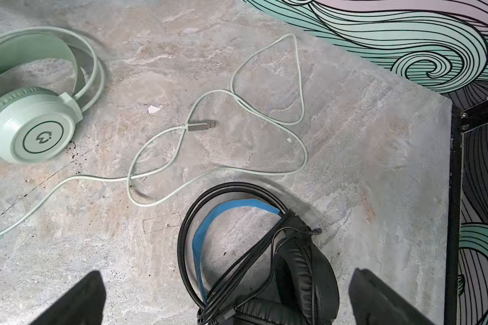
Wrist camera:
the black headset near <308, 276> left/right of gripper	Right.
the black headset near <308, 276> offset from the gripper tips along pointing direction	5 in.
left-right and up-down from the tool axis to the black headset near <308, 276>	Right 4 in, then down 7 in.
